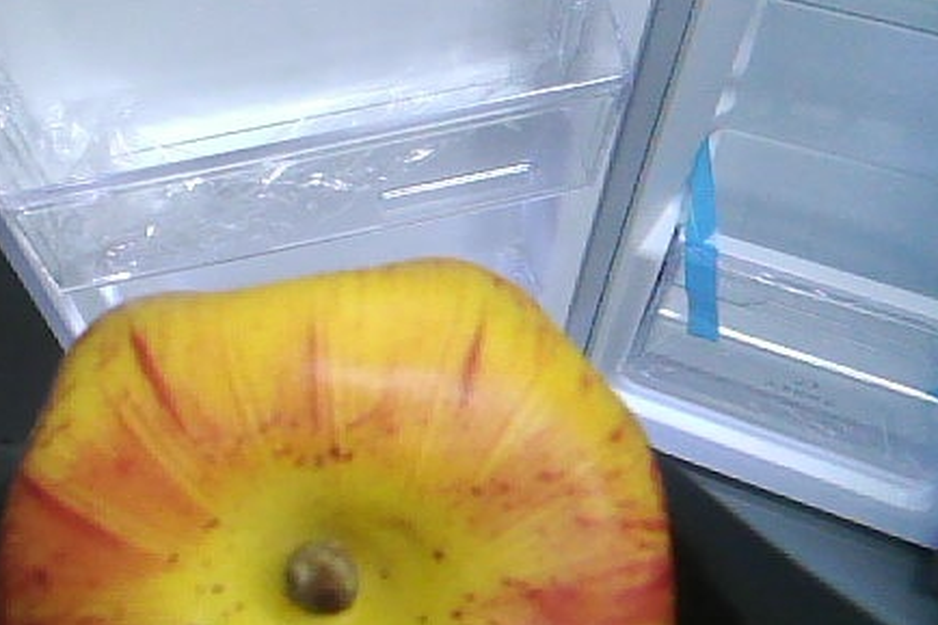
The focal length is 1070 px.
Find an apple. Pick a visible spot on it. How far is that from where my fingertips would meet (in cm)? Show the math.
Where the fingertips would meet: at (342, 522), depth ≈ 12.0 cm
Apple: at (338, 537), depth ≈ 9.2 cm
Ahead = object depth - fingertip depth = 9.2 - 12.0 = -2.8 cm
Right of the fingertips ≈ 0.0 cm
Down from the fingertips ≈ -0.6 cm
Total distance = sqrt(ahead^2 + right^2 + down^2) = sqrt((-2.8)^2 + 0.0^2 + (-0.6)^2) = 2.9 cm
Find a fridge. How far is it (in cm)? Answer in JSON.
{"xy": [660, 44], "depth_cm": 59.2}
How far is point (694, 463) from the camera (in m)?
1.121
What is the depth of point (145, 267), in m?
0.496
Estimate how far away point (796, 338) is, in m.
0.929
